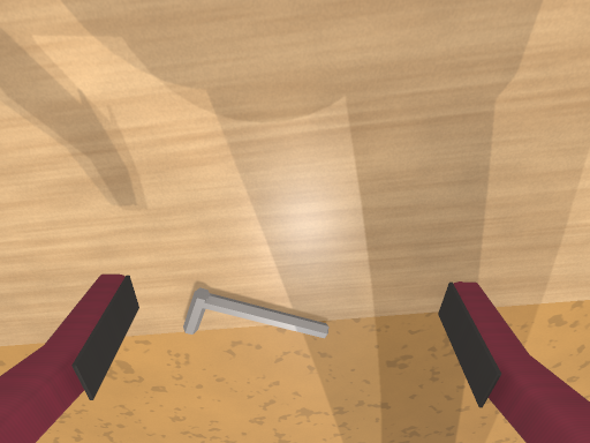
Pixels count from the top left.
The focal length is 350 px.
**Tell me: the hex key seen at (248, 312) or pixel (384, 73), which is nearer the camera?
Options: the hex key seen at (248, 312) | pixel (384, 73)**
pixel (384, 73)

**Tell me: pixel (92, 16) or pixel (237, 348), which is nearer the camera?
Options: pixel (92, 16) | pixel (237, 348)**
pixel (92, 16)

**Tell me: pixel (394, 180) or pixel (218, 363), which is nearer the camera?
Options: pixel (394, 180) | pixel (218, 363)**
pixel (394, 180)

